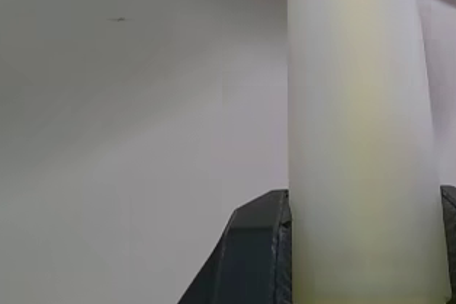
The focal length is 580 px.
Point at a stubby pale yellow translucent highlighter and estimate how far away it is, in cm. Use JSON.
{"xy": [365, 192], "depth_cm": 8.8}
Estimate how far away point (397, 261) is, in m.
0.085
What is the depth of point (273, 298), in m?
0.066
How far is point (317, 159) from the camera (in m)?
0.091
